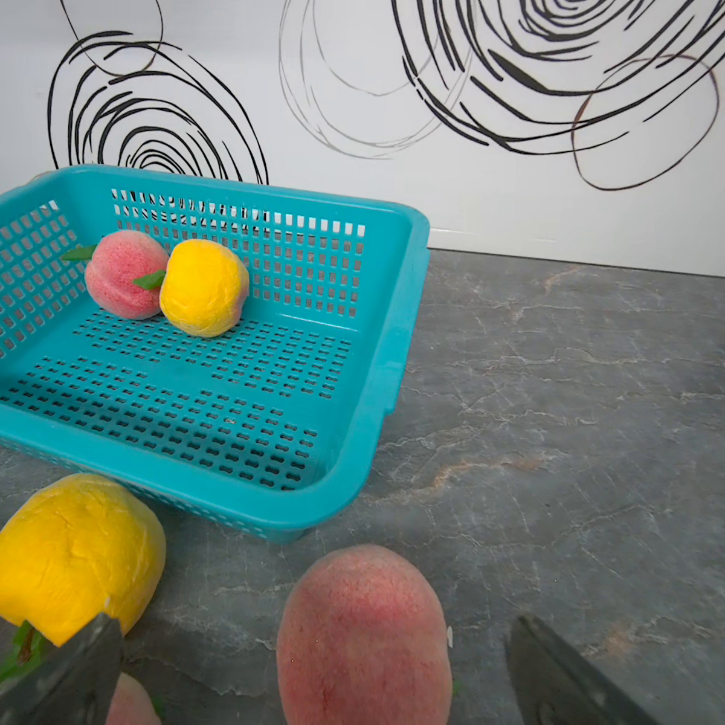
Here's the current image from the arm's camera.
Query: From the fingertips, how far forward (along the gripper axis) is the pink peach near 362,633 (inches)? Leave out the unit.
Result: 1.3
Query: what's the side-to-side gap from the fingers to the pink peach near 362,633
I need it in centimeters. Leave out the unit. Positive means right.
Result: 1.3
